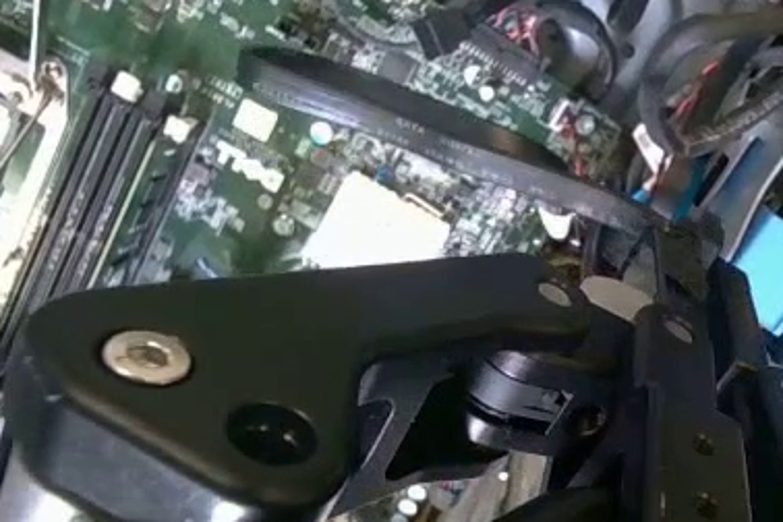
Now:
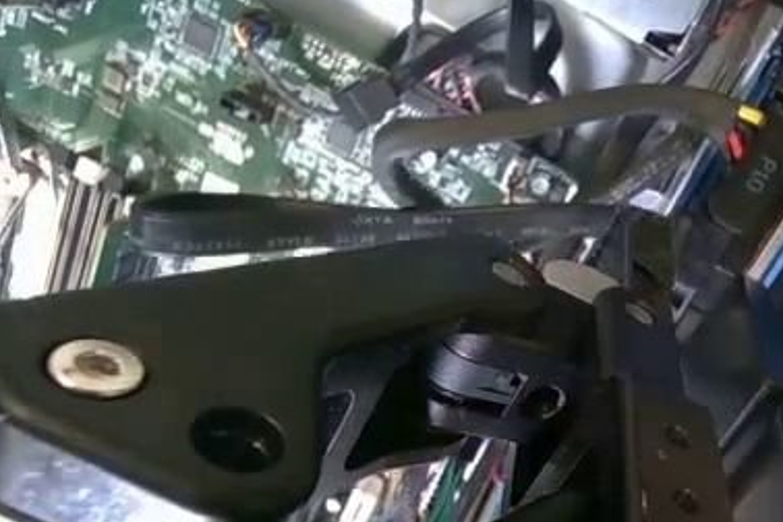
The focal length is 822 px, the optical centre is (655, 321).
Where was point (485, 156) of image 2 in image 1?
[534, 96]
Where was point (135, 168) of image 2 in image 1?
[170, 89]
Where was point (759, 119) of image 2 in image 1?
out of view
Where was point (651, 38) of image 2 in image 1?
out of view
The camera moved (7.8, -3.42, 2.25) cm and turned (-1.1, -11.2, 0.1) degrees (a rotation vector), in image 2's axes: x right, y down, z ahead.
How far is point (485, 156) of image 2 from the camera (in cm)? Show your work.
In image 1: (534, 96)
Lens distortion: small
Without the rotation = (534, 96) rotated by (1.1, 11.2, -0.1) degrees = (695, 81)
Parallax in x = 695 - 485 = 210 px
Pixels from centre = 695 - 655 = 40 px
Depth = (focal length × move right - pixels from centre × move ahead) / parallax = (822 × 7.8 - 40 × 2.25) / 210 = (6411.6 - 90) / 210 = 6321.6 / 210 = 30.1 cm
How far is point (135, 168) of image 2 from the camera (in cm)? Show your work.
In image 1: (170, 89)
Lens distortion: small
Without the rotation = (170, 89) rotated by (1.1, 11.2, -0.1) degrees = (364, 94)
Parallax in x = 364 - 135 = 229 px
Pixels from centre = 364 - 655 = -291 px
Depth = (focal length × move right - pixels from centre × move ahead) / parallax = (822 × 7.8 - (-291) × 2.25) / 229 = (6411.6 - (-654.75)) / 229 = 7066.35 / 229 = 30.9 cm
